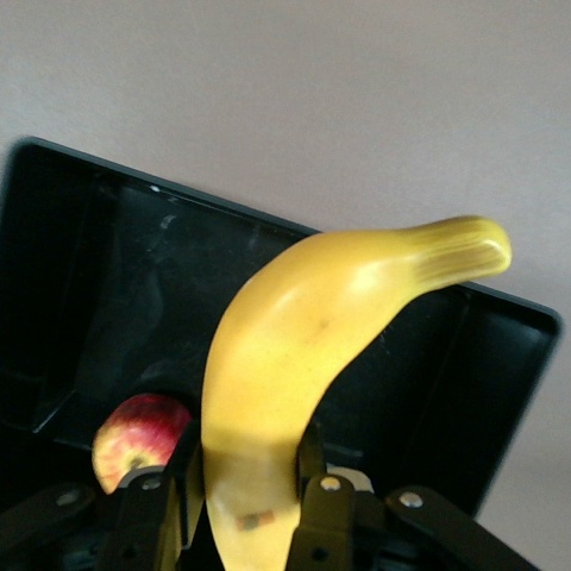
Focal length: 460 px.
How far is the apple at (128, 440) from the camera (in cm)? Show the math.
Physical size ≈ 7.2 cm
Edge pixels: (91, 459), (188, 411)
Size in the image = √((188 − 91)² + (459 − 411)²) = 108 px
Depth = focal length × physical size ÷ size in the image = 460 × 7.2 ÷ 108 = 30.7 cm
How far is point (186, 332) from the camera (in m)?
0.357
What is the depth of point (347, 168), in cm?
33.8
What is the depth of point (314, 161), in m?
0.336
